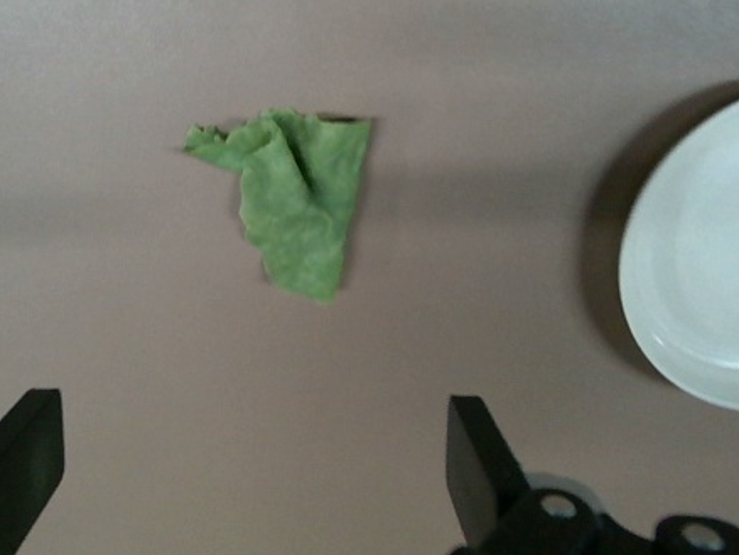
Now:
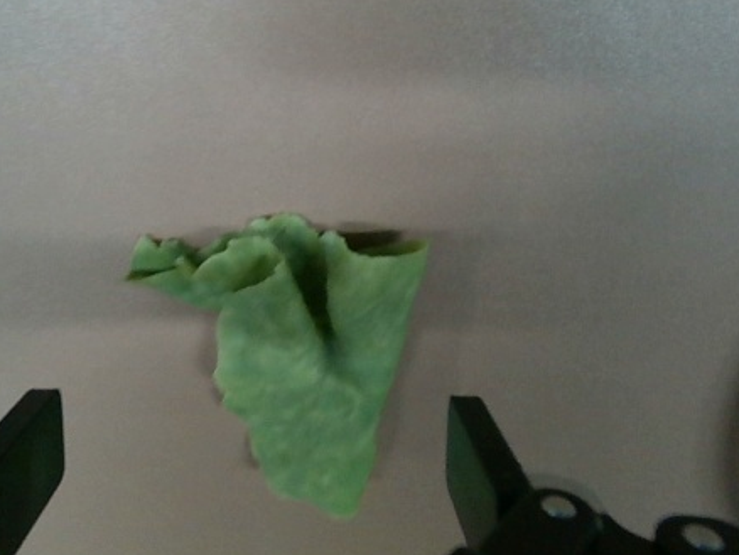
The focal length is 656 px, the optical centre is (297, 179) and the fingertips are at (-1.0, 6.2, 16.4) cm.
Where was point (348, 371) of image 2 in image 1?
[323, 204]
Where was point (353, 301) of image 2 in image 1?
[322, 153]
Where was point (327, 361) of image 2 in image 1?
[309, 196]
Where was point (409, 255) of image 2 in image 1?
[357, 123]
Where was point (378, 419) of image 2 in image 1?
[344, 236]
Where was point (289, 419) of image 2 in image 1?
[287, 241]
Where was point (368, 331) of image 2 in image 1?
[334, 175]
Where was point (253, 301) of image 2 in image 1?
[263, 158]
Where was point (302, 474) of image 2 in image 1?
[297, 275]
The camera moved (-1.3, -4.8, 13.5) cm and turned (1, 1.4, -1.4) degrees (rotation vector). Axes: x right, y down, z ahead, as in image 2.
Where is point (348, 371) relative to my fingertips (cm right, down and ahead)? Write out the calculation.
In image 1: (323, 204)
Lens distortion: small
Corrected for the turn = (323, 204) rotated by (-1, -1.4, 1.4) degrees = (306, 216)
Shift in y = 216 - 371 = -155 px
Pixels from centre = 216 - 179 = 37 px
Depth = (focal length * move down - pixels from centre * move ahead) / shift = (656 * (-4.8) - 37 * 13.5) / (-155) = (-3148.8 - 499.5) / (-155) = -3648.3 / (-155) = 23.5 cm
Right of the camera = (x - centre x) * depth / focal length = (348 - 297) * 23.5 / 656 = 1.8 cm
Down from the camera = (y - centre y) * depth / focal length = (371 - 179) * 23.5 / 656 = 6.9 cm
Offset = (right, down, depth) - fingertips = (1.8, 6.9, 23.5) - (-1.0, 6.2, 16.4) = (2.8, 0.7, 7.1) cm
Between the fingers? no
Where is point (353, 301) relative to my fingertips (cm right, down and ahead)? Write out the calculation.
In image 1: (322, 153)
Lens distortion: small
Corrected for the turn = (322, 153) rotated by (-1, -1.4, 1.4) degrees = (306, 165)
Shift in y = 165 - 301 = -136 px
Pixels from centre = 165 - 179 = -14 px
Depth = (focal length * move down - pixels from centre * move ahead) / shift = (656 * (-4.8) - (-14) * 13.5) / (-136) = (-3148.8 - (-189)) / (-136) = -2959.8 / (-136) = 21.8 cm
Right of the camera = (x - centre x) * depth / focal length = (353 - 297) * 21.8 / 656 = 1.9 cm
Down from the camera = (y - centre y) * depth / focal length = (301 - 179) * 21.8 / 656 = 4.1 cm
Offset = (right, down, depth) - fingertips = (1.9, 4.1, 21.8) - (-1.0, 6.2, 16.4) = (2.9, -2.1, 5.4) cm
Between the fingers? no
